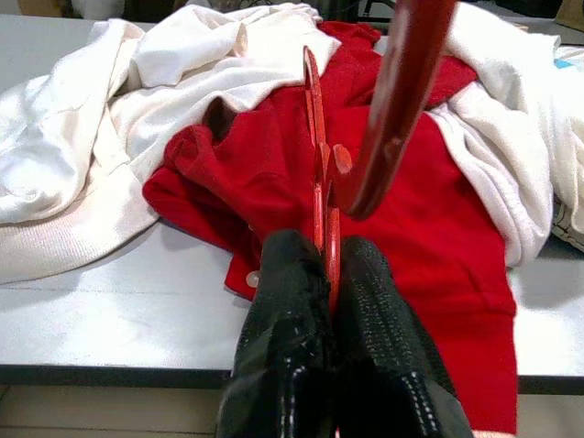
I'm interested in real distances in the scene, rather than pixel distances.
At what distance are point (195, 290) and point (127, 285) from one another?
37 mm

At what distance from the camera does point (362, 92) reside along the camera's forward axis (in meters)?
0.285

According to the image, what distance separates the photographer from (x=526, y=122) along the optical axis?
246 millimetres

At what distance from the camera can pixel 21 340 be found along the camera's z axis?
0.171 m

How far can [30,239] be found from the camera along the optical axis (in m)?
0.192

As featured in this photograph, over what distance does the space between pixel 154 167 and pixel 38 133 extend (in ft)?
0.250

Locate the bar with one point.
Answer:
(320, 202)

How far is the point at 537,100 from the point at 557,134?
33mm

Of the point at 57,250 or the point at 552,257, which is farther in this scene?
the point at 552,257

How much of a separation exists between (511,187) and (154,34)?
287mm

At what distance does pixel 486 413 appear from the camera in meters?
0.141

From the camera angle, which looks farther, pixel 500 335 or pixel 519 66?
pixel 519 66

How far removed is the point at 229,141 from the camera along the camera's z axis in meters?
0.209

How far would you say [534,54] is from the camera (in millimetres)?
301

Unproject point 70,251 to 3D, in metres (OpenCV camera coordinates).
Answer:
(-0.121, 0.018, 0.199)

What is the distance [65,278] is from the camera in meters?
0.198

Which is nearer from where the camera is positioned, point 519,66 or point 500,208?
point 500,208

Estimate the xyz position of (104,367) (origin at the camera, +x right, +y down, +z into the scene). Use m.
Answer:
(-0.083, 0.067, 0.164)
